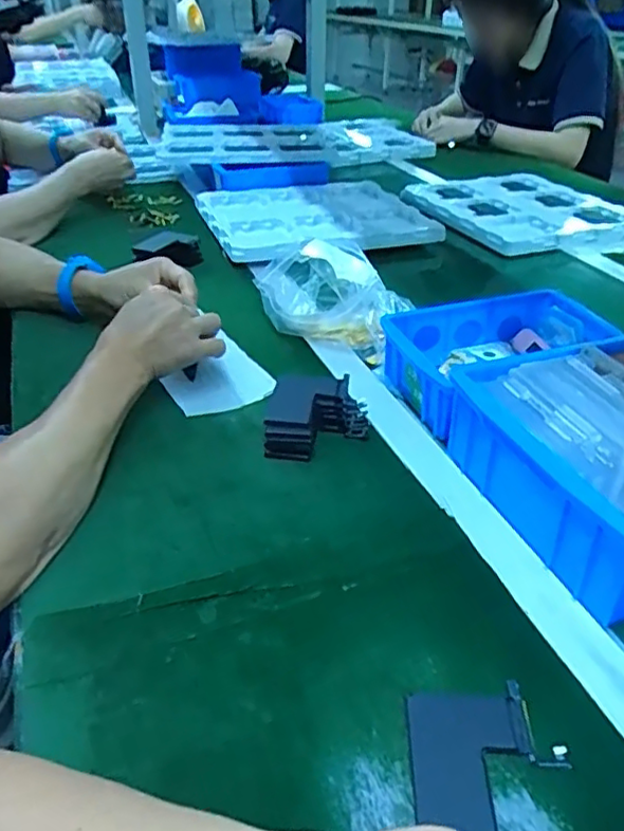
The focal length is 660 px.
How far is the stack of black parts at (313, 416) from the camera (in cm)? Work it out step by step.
Edge pixels: (263, 419), (368, 420)
Actual size ≈ 9.0 cm
Size in pixels = √((368 − 263)² + (420 − 419)²) = 105 px
Distance from the camera = focal length × actual size / size in pixels = 660 × 9.0 / 105 = 56.6 cm
